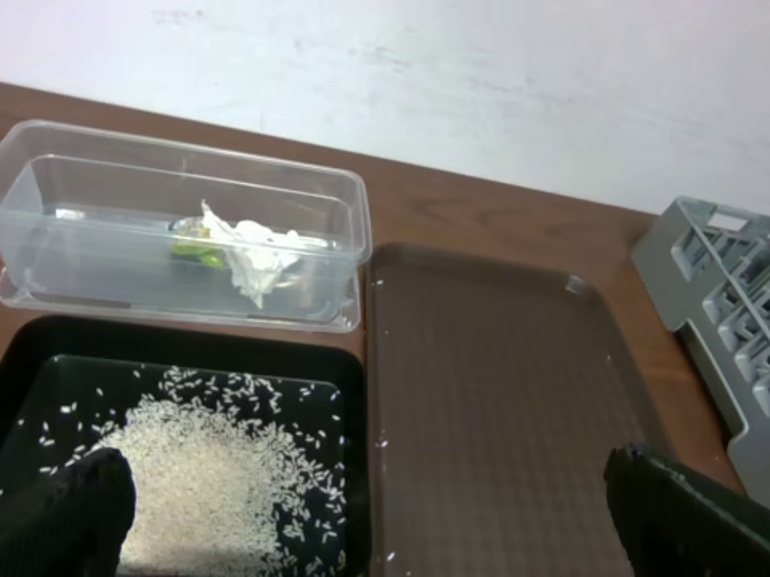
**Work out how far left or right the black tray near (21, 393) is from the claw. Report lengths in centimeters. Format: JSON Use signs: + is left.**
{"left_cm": 26.2}

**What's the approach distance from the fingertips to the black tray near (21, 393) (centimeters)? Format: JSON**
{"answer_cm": 24.6}

